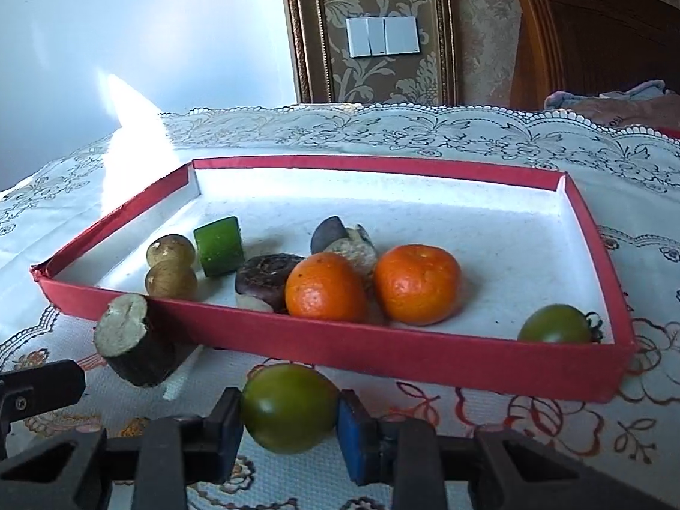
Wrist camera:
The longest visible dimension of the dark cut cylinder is 5 cm.
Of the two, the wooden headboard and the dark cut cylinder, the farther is the wooden headboard.
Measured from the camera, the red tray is 18 cm away.
